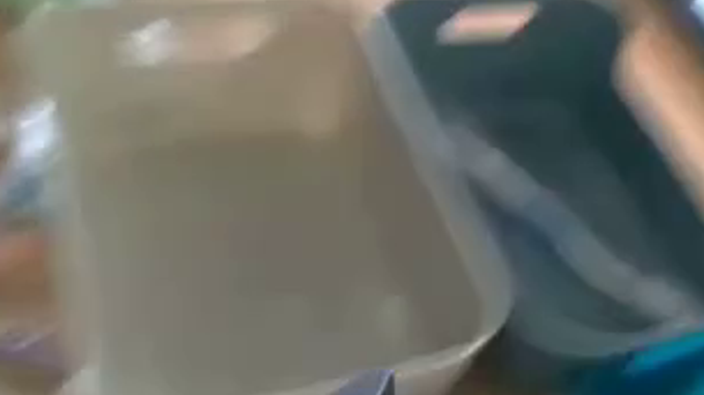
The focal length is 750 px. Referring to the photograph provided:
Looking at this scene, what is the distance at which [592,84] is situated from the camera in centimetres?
40.9

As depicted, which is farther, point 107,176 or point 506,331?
point 107,176

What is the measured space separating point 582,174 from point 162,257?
8.67 inches

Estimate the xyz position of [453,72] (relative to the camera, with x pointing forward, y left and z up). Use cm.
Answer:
(40.2, -5.5, 6.6)

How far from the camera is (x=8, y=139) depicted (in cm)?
37.4

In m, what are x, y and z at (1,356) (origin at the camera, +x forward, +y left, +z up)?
(0.303, 0.128, -0.060)

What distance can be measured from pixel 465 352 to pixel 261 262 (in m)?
0.135

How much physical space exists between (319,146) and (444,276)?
0.129 m

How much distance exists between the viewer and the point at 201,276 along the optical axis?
344 mm

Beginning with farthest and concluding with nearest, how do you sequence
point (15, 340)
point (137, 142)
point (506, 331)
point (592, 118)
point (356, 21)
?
point (592, 118), point (137, 142), point (356, 21), point (15, 340), point (506, 331)

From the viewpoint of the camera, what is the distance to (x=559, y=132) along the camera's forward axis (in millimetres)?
422

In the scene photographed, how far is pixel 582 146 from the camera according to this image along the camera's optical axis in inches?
16.29

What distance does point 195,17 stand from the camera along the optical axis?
1.141ft

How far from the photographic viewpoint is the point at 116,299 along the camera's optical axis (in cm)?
33.2

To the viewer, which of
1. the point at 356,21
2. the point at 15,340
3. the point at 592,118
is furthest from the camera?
the point at 592,118

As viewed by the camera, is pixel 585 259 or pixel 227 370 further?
pixel 585 259

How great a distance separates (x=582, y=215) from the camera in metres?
0.386

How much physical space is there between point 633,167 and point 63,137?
270mm

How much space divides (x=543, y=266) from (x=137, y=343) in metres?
0.187

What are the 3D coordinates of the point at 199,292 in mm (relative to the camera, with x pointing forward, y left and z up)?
(339, 63, -42)

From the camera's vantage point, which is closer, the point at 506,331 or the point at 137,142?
the point at 506,331

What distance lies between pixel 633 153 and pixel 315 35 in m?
0.173

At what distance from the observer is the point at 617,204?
0.388m
